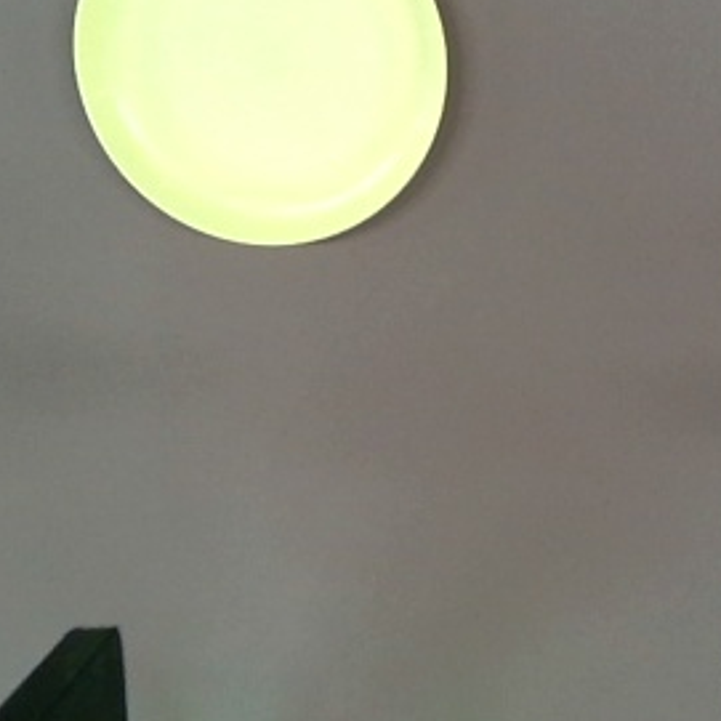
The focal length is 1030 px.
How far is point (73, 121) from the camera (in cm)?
54.0
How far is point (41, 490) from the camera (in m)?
0.610
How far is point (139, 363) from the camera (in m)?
0.583
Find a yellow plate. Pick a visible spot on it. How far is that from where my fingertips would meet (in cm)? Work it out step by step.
Where the fingertips would meet: pixel (439, 661), depth ≈ 16.4 cm
Yellow plate: pixel (262, 43), depth ≈ 52.4 cm
Ahead = object depth − fingertip depth = 52.4 − 16.4 = 36.0 cm
Right of the fingertips ≈ -11.4 cm
Down from the fingertips ≈ -18.3 cm
Total distance = √(ahead² + right² + down²) = √(36.0² + (-11.4)² + (-18.3)²) = 42.0 cm
